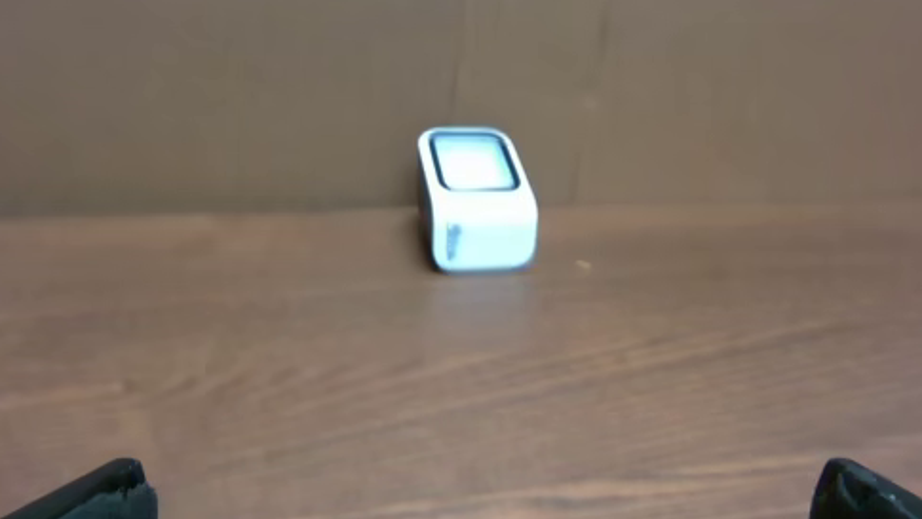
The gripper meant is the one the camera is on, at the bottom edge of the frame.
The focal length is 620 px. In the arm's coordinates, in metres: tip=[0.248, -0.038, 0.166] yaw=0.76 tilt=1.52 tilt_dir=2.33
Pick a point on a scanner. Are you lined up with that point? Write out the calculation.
Scanner: pixel (480, 198)
Where the gripper would land if lowered vertically: below the image
Offset right in the image ≈ 0.029 m
Offset up in the image ≈ 0.408 m
Image right, in the arm's axes = (cos(yaw), sin(yaw)) = (cos(0.76), sin(0.76)) = (0.725, 0.689)
Image up, in the arm's axes = (-sin(yaw), cos(yaw)) = (-0.689, 0.725)
Move = offset right × image right + offset up × image up = 0.029 × (0.725, 0.689) + 0.408 × (-0.689, 0.725) = (-0.260, 0.316) m
New position = tip + move = (0.248, -0.038) + (-0.260, 0.316) = (-0.012, 0.278) m
Length of the move = √((-0.260)² + 0.316²) = 0.409 m
Lined up (within 0.02 m)? 0.409 ≥ 0.02, so no
